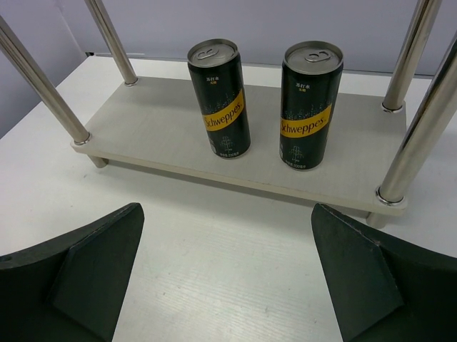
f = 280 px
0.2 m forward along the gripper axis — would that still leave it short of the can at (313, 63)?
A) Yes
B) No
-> B)
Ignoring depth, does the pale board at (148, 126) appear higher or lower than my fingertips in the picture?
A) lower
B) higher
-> B)
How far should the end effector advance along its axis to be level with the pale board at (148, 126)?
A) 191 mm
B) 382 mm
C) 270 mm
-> C)
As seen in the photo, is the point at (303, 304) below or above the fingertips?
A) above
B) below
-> B)
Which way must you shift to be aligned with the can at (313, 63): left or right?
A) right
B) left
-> A)
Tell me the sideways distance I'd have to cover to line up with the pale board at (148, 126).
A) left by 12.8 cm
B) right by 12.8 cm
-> A)
